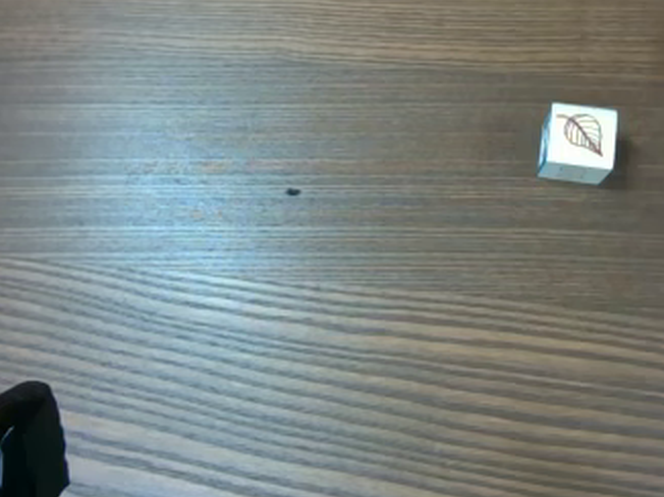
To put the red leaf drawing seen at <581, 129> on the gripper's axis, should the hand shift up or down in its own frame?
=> Down
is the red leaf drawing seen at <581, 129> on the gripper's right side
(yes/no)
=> Yes
